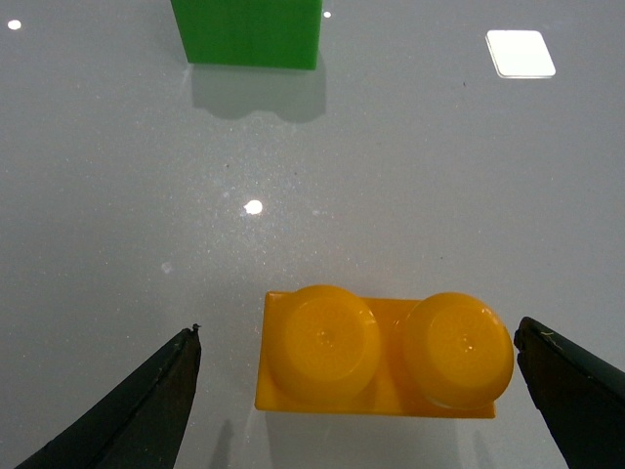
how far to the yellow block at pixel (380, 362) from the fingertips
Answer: 1.3 centimeters
